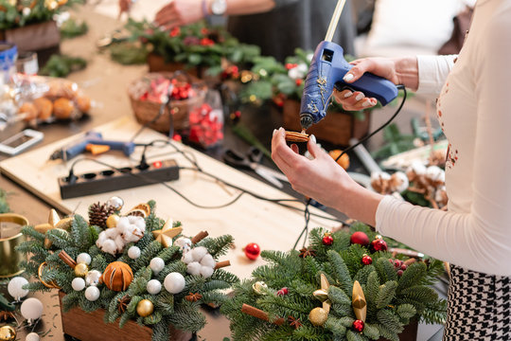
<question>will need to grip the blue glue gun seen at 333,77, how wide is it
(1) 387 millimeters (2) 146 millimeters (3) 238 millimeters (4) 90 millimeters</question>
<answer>(2)</answer>
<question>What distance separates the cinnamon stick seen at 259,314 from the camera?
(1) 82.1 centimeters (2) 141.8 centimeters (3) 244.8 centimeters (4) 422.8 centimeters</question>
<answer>(2)</answer>
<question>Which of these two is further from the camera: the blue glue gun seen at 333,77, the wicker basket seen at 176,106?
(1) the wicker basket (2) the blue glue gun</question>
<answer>(1)</answer>
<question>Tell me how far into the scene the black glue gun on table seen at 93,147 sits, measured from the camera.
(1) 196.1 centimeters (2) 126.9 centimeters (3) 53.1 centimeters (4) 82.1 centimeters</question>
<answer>(1)</answer>
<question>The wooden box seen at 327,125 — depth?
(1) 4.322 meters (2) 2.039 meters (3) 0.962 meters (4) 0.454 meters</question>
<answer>(2)</answer>
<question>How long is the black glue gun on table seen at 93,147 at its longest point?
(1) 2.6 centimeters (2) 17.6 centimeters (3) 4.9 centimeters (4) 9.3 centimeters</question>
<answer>(2)</answer>
